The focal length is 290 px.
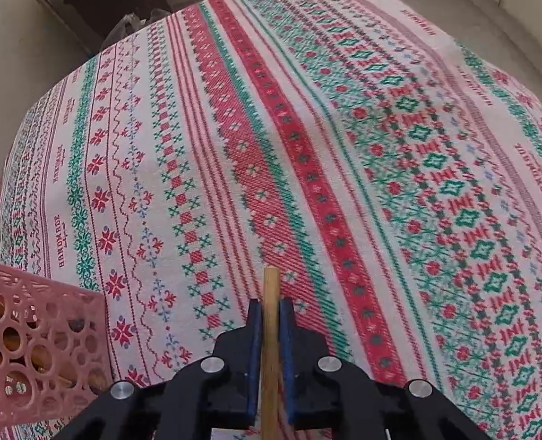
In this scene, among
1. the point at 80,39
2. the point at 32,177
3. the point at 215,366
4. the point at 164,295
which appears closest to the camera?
the point at 215,366

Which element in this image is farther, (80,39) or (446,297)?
(80,39)

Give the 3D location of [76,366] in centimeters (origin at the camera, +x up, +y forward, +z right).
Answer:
(-7.1, 10.8, -9.8)

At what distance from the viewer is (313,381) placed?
7.2cm

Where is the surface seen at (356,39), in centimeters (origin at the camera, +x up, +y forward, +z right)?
(12.9, 17.3, 6.0)

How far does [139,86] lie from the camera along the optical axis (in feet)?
0.65

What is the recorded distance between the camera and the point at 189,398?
6.1cm

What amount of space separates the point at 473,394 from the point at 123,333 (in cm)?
18.4

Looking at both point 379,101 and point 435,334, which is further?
point 379,101

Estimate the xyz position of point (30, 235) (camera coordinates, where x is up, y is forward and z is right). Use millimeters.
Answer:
(-9, 181, -200)

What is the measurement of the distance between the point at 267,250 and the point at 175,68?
163mm

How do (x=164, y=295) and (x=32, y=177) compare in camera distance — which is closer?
(x=164, y=295)

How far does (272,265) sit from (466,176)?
0.374 ft

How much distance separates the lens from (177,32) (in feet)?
0.72

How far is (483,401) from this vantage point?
8.9 cm

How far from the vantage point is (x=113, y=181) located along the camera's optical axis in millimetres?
167

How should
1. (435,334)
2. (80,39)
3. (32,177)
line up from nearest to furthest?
(435,334), (32,177), (80,39)

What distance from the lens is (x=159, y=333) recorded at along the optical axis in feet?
0.44

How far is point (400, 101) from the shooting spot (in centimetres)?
14.5

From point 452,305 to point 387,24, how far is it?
20.2 cm

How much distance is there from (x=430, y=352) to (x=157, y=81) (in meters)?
0.25

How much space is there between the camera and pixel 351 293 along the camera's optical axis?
0.12 meters

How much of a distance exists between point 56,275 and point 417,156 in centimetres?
24.1
